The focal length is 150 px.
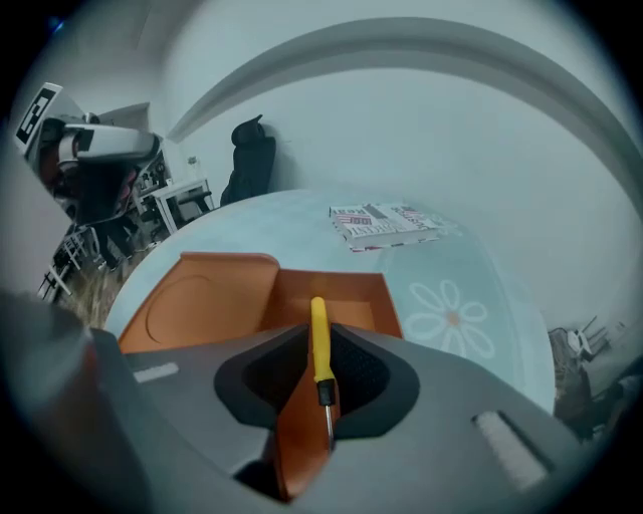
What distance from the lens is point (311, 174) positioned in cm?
80.9

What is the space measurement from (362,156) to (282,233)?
57.0cm

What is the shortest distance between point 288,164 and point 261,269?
0.90m

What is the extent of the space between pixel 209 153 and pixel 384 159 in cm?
166.6

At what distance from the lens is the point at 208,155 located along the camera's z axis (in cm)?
119.4

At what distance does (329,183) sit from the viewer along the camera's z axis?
79.1cm

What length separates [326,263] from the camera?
0.895 feet

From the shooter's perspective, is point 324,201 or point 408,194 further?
point 408,194

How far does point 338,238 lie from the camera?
0.34 meters

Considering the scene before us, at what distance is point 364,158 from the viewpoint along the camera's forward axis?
0.63 metres

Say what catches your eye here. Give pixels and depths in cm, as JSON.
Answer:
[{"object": "tray", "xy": [336, 301], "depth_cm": 20.6}, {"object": "lid", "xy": [201, 301], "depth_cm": 13.0}]

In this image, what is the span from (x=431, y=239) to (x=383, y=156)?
473mm

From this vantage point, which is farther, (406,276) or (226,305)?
(406,276)

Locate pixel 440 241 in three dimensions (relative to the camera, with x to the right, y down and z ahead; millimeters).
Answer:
(307, -32, 336)

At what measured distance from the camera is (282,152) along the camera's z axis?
0.82m

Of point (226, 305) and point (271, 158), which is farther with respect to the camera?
point (271, 158)

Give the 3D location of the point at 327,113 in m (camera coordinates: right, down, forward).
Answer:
(0.022, -0.687, 0.587)

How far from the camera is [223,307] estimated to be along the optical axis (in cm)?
12.9
